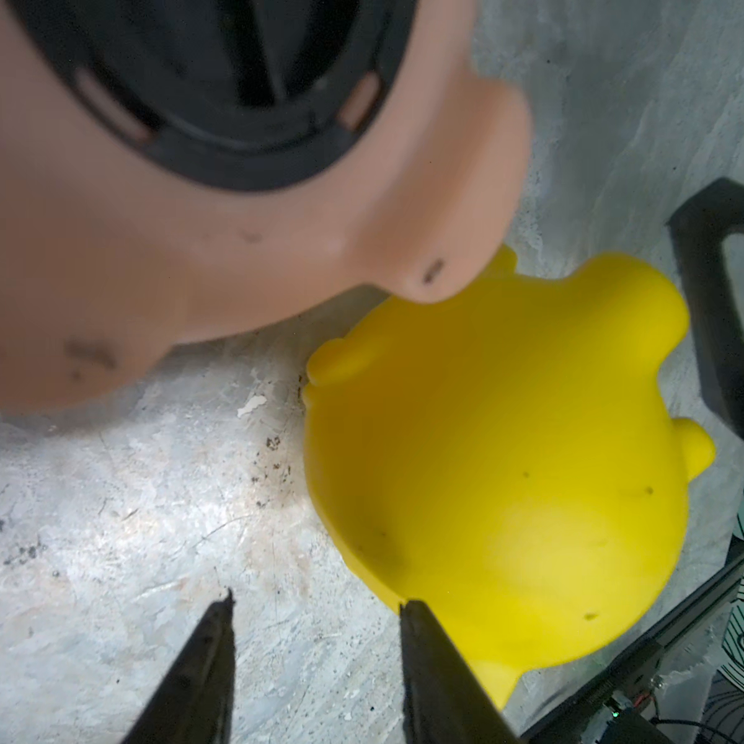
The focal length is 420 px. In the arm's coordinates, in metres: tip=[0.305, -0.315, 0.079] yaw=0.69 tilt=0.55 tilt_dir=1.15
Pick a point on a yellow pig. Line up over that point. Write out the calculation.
Yellow pig: at (502, 464)
Spot straight below the gripper: (225, 486)
Error right in the image ≈ 0.041 m
Error up in the image ≈ 0.032 m
Image right, in the arm's axes = (cos(yaw), sin(yaw)) = (cos(0.69), sin(0.69)) = (0.771, 0.637)
Image up, in the arm's axes = (-sin(yaw), cos(yaw)) = (-0.637, 0.771)
Move = error right * image right + error up * image up = 0.041 * (0.771, 0.637) + 0.032 * (-0.637, 0.771) = (0.011, 0.051) m
Target = tip + move = (0.305, -0.315) + (0.011, 0.051) = (0.316, -0.264) m
Distance to move = sqrt(0.011^2 + 0.051^2) = 0.052 m
Lined up before the move (within 0.02 m)? 0.052 >= 0.02, so no
